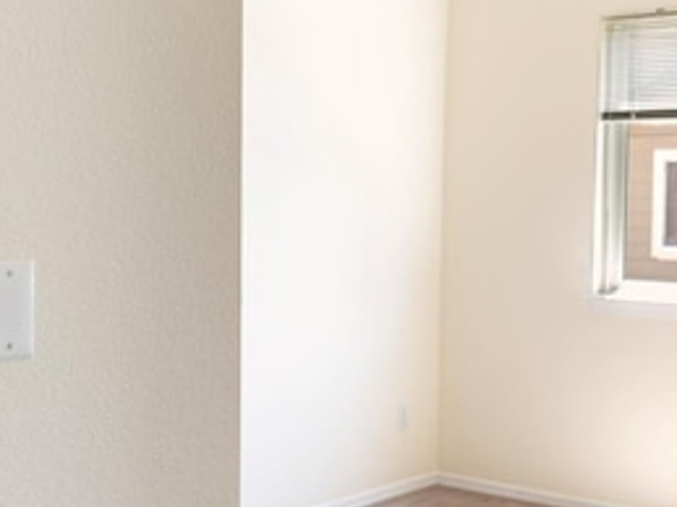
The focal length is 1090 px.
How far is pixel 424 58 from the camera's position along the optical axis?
4930mm

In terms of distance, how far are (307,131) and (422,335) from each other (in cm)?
117

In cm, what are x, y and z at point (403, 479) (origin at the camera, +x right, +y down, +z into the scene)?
(30, 102, 495)

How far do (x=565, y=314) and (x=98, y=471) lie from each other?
12.1 ft

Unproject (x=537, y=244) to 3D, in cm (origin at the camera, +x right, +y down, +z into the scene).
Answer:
(87, -4, 472)

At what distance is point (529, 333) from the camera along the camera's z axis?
4759mm

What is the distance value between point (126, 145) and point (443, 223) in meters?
3.96

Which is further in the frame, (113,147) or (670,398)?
(670,398)

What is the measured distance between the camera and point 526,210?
475cm

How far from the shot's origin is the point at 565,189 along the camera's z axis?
463 cm

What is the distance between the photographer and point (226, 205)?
125 cm

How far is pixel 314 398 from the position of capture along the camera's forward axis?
14.8 ft

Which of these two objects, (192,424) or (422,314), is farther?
(422,314)

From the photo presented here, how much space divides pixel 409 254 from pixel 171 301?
3731mm

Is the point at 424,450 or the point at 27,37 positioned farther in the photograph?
the point at 424,450

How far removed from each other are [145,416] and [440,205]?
12.9 feet

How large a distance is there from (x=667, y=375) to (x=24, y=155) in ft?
12.0

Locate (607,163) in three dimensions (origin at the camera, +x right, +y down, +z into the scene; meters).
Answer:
(1.15, -0.39, 4.56)

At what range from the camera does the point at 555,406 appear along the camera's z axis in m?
4.67

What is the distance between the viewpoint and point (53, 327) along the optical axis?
113cm

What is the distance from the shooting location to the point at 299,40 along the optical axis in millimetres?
4347
